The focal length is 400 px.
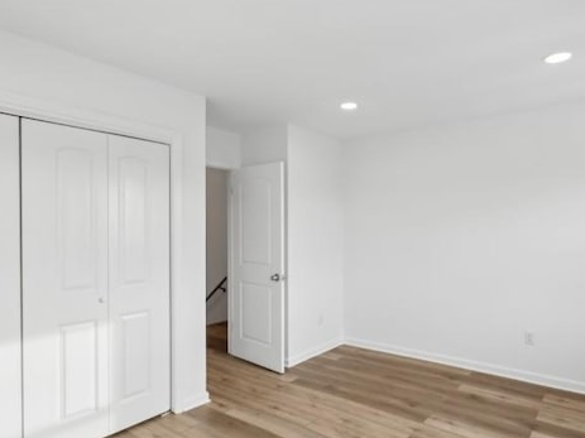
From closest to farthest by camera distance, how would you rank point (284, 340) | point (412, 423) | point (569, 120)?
1. point (412, 423)
2. point (569, 120)
3. point (284, 340)

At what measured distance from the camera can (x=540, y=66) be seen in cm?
267

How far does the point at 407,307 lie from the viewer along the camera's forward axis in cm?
438

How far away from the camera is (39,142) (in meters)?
2.48

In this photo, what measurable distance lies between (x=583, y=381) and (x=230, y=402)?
117 inches

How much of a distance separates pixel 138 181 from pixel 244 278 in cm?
181

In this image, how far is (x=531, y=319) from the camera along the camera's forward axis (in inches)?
140

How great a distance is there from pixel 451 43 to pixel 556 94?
4.76 feet

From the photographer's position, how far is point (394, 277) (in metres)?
4.48

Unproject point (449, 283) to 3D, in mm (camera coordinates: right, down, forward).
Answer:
(1625, 668, 4076)

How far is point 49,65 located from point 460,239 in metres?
3.65

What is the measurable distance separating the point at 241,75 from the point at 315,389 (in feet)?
8.68

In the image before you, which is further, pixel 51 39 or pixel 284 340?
pixel 284 340

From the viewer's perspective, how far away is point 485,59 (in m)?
2.57

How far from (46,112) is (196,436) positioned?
88.4 inches

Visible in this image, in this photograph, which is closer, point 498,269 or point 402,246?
point 498,269

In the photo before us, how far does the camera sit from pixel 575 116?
132 inches

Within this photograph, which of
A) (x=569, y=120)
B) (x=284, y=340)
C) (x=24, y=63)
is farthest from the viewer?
(x=284, y=340)

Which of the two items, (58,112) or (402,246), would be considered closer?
(58,112)

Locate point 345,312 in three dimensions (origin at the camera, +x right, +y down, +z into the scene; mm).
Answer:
(662, 1155, 4918)

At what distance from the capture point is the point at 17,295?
237cm

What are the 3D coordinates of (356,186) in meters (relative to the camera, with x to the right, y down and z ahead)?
(0.78, -0.39, 4.82)

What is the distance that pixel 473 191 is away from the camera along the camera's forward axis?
12.9 ft
